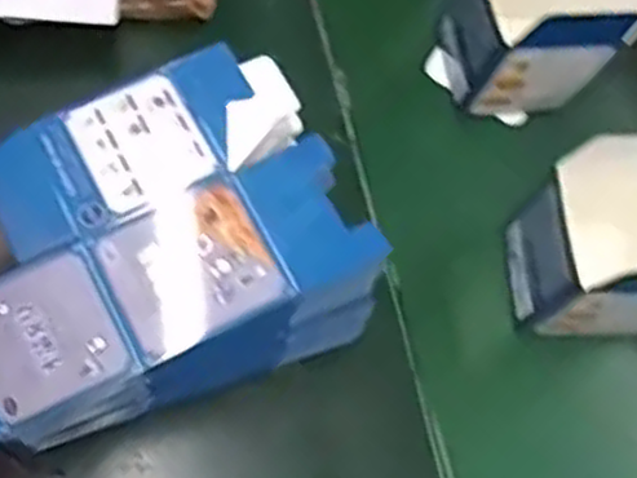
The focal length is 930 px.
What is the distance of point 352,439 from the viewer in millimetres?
601

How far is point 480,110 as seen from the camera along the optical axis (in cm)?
68.7

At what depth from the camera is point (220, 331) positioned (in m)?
0.492

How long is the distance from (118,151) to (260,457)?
0.715ft

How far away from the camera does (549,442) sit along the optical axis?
0.688m

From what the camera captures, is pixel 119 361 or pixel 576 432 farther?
pixel 576 432

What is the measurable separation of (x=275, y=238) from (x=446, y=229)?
9.24 inches

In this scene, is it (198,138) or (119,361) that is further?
(198,138)

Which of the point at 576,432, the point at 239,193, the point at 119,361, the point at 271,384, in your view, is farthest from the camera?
the point at 576,432

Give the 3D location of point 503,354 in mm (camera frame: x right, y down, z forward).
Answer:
(129, 83, 696)

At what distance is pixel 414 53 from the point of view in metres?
0.728

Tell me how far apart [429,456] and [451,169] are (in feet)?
0.728

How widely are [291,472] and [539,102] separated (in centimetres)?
31.5

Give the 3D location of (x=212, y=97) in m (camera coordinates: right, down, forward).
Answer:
(-0.061, -0.081, 0.531)

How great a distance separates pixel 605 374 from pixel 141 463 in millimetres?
329

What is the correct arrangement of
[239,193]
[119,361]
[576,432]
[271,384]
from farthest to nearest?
[576,432] → [271,384] → [239,193] → [119,361]

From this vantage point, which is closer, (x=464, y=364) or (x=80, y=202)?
(x=80, y=202)

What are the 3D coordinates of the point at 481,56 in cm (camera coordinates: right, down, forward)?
(10.6, -12.2, 65.2)

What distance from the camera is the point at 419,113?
0.717 meters

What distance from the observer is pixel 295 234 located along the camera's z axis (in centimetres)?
51.4

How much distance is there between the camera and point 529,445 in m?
0.690

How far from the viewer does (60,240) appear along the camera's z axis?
48.8 centimetres

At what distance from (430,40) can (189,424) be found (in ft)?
1.122
